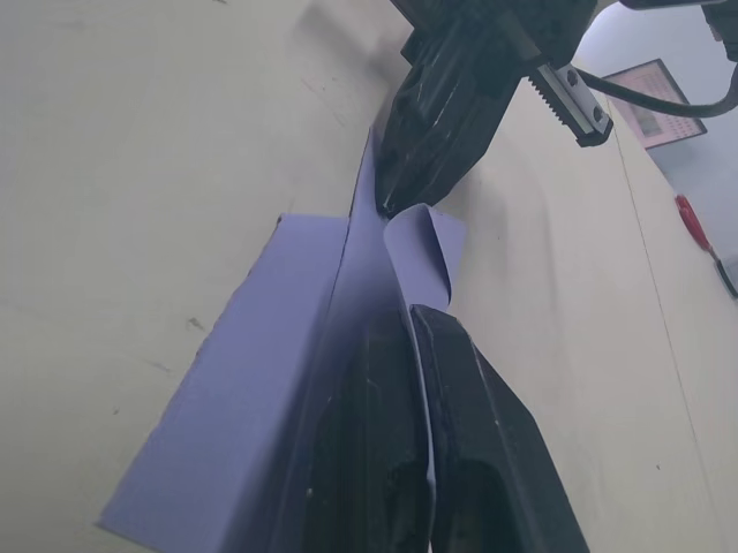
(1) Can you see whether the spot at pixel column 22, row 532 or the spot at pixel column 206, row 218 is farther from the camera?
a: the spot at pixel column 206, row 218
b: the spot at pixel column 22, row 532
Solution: a: the spot at pixel column 206, row 218
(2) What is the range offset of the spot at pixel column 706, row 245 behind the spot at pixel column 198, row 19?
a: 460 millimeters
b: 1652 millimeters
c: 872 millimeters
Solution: a: 460 millimeters
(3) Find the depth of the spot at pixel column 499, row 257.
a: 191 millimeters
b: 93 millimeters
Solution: a: 191 millimeters
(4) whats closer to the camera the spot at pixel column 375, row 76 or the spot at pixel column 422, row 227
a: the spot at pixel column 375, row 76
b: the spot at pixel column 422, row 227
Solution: b: the spot at pixel column 422, row 227
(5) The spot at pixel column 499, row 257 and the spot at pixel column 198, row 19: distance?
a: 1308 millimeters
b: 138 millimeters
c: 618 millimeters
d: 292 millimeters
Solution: b: 138 millimeters
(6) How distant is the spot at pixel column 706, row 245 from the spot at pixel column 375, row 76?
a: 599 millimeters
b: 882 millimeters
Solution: a: 599 millimeters
